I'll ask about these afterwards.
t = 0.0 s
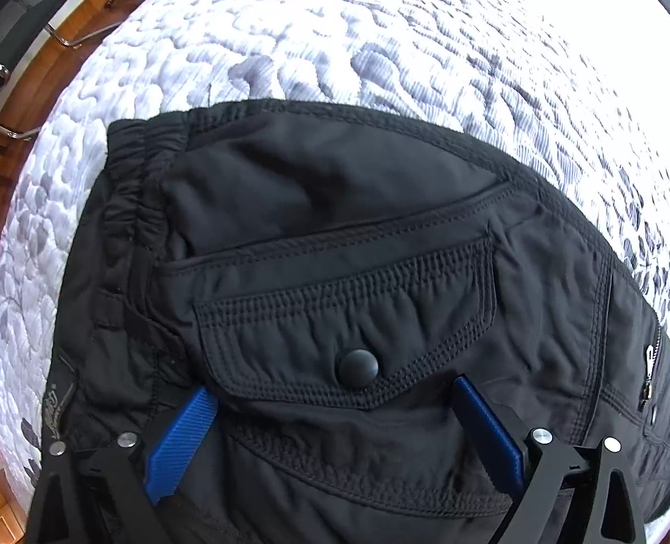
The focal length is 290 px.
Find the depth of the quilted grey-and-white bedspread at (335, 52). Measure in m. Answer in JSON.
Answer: {"estimate_m": 0.148}
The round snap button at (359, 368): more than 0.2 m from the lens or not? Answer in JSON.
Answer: {"estimate": false}
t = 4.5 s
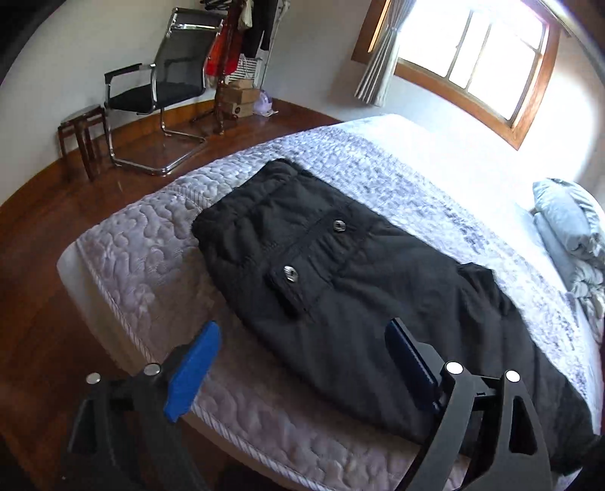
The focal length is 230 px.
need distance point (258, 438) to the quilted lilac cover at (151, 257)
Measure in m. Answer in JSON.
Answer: {"estimate_m": 0.203}
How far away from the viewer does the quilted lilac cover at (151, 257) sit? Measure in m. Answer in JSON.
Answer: {"estimate_m": 0.209}
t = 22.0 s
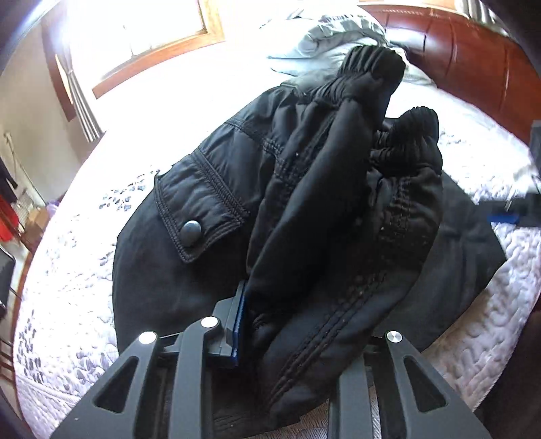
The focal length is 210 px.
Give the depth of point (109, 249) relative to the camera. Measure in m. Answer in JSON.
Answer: {"estimate_m": 0.240}
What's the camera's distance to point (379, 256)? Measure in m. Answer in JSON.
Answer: {"estimate_m": 0.065}
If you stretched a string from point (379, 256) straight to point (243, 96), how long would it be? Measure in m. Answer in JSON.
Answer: {"estimate_m": 0.717}
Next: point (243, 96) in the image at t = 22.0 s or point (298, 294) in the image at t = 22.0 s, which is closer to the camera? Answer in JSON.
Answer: {"estimate": "point (298, 294) in the image at t = 22.0 s"}
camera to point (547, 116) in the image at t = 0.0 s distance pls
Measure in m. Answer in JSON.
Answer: {"estimate_m": 0.138}
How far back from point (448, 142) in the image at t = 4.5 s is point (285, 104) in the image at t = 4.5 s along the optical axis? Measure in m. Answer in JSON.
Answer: {"estimate_m": 0.297}
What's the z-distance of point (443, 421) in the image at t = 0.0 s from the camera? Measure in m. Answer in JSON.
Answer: {"estimate_m": 0.113}
